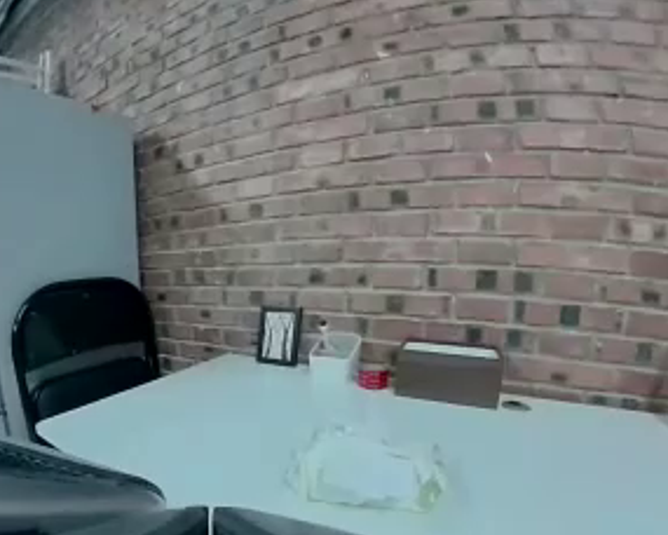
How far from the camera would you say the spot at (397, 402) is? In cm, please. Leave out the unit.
66.1
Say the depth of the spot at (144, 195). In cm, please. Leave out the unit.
106.0
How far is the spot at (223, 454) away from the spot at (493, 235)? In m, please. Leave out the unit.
0.660
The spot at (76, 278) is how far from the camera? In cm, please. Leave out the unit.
75.7
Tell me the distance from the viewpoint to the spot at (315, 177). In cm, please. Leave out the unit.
87.6
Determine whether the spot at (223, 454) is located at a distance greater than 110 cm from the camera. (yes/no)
No.
